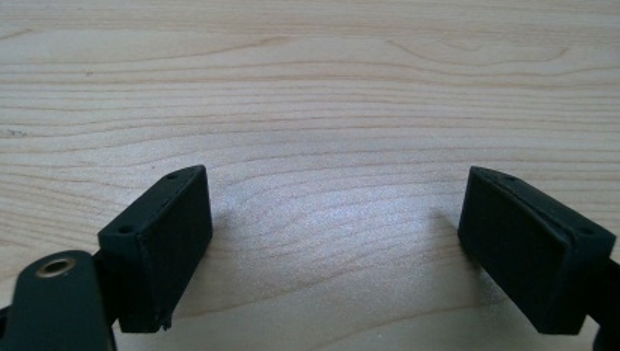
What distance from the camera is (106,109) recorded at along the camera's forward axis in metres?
0.12

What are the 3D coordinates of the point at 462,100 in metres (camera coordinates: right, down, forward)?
(0.060, -0.030, 0.129)

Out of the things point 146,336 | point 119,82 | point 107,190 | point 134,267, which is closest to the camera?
point 134,267

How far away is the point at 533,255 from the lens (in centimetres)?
6.7

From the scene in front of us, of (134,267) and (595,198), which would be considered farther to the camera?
(595,198)

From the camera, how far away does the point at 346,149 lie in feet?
0.38

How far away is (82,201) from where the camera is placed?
0.348 feet

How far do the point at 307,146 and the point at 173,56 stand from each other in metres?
0.07

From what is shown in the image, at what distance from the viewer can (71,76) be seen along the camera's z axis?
0.13 meters

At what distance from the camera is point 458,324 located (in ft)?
0.30

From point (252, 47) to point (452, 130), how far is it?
8.9 cm

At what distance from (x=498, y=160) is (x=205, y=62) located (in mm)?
120

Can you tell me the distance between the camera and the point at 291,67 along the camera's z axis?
5.32 inches

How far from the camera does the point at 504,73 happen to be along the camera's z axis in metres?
0.14

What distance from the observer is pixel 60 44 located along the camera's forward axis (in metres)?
0.14

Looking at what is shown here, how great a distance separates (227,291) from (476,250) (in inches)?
2.78

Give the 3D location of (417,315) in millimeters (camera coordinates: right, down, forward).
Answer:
(30, 39, 92)

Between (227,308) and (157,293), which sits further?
(227,308)

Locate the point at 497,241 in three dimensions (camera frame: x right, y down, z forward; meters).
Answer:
(0.044, 0.016, 0.076)

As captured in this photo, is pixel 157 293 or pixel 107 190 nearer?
pixel 157 293

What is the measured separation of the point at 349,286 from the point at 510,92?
0.335ft

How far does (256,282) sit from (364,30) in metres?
0.12

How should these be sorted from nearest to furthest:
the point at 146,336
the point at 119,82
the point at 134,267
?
1. the point at 134,267
2. the point at 146,336
3. the point at 119,82
